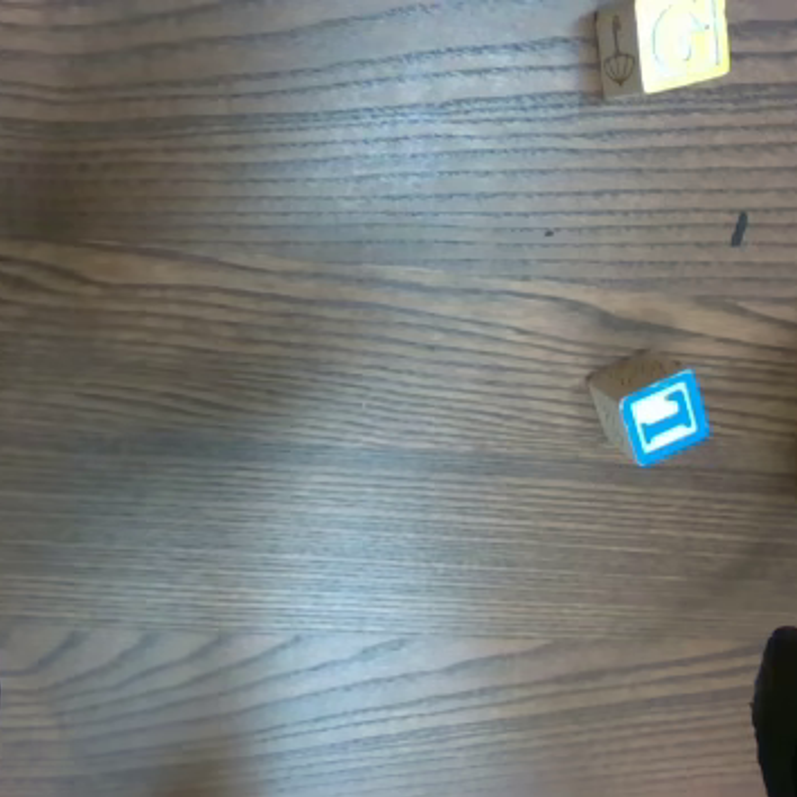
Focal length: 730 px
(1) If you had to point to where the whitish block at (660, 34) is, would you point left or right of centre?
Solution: Right
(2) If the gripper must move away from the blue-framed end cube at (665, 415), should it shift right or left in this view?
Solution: Left
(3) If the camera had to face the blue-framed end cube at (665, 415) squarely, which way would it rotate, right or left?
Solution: Right
